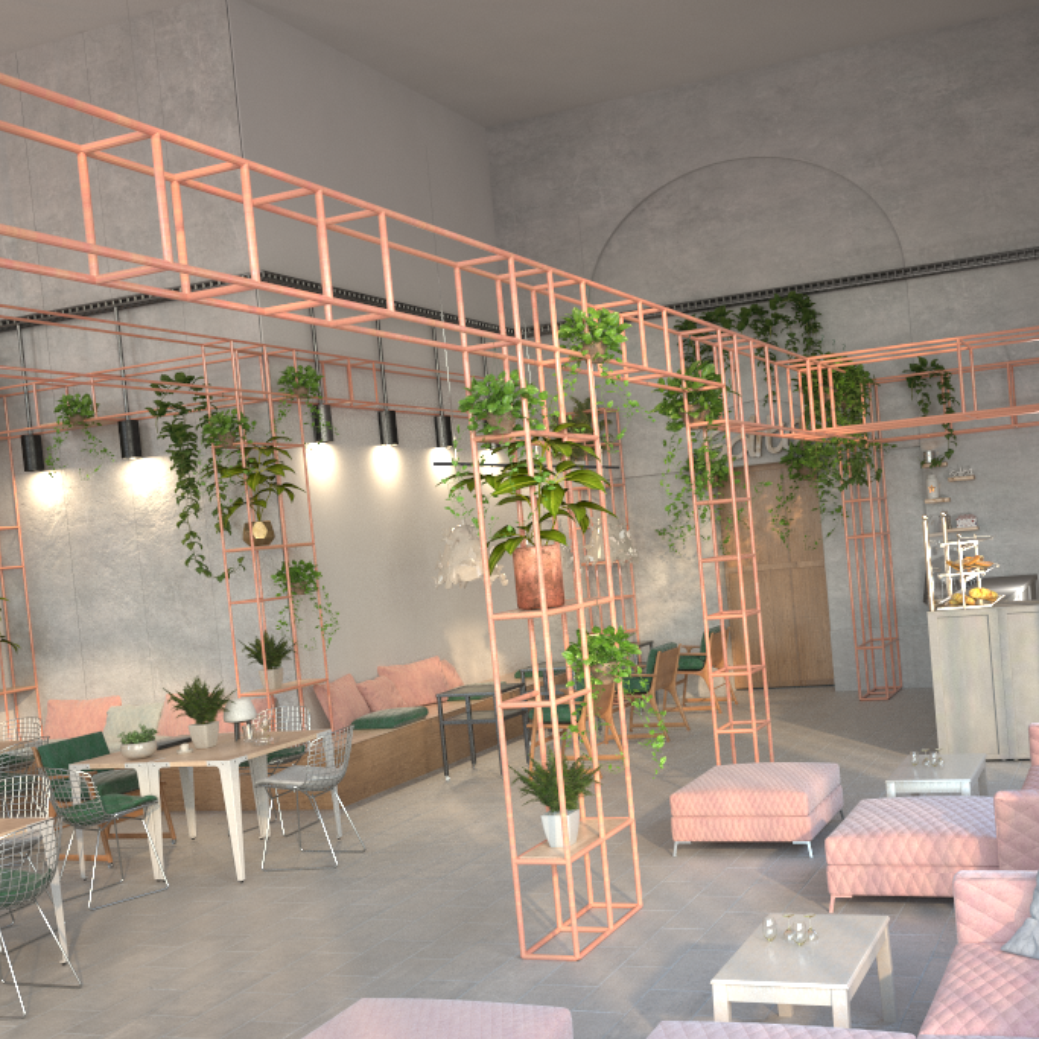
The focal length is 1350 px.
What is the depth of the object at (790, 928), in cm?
535.8
